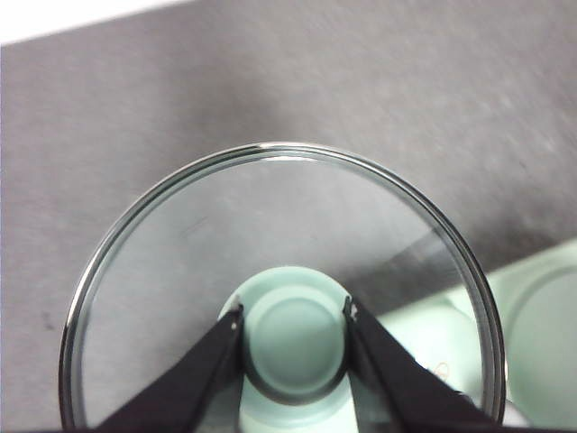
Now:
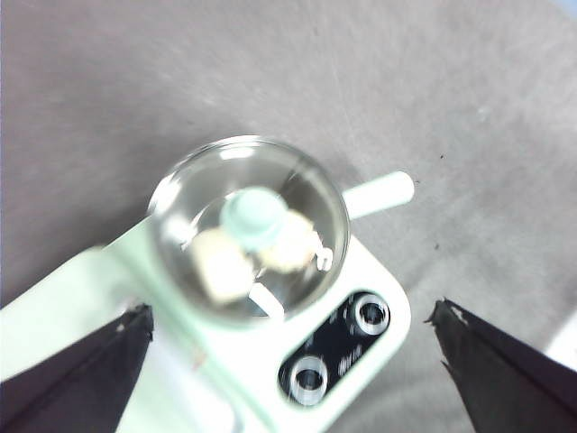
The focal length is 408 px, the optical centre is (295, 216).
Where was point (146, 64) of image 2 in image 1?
[483, 79]
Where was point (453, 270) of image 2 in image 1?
out of view
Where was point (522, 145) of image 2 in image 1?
out of view
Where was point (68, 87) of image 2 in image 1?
[395, 82]
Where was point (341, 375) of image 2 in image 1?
out of view
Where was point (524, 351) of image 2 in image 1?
on the gripper
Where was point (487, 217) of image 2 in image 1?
out of view
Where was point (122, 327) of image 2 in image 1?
on the gripper
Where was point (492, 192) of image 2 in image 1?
out of view
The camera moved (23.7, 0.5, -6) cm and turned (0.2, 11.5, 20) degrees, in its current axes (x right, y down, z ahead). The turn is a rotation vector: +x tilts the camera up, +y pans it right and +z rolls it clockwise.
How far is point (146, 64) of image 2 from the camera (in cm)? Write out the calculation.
Same point in image 1: (483, 79)
Lens distortion: small
Without the rotation = (483, 79) rotated by (-0.2, -11.5, -20) degrees = (339, 49)
Shift in x = 339 - 146 = 193 px
Pixels from centre = 339 - 295 = 44 px
Depth = (focal length * move right - pixels from centre * move ahead) / shift = (408 * 23.7 - 44 * (-6)) / 193 = (9669.6 - (-264)) / 193 = 9933.6 / 193 = 51.5 cm
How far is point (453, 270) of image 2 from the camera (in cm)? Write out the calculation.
Same point in image 1: out of view, so can't triangulate
Depth by eye: about 49.7 cm
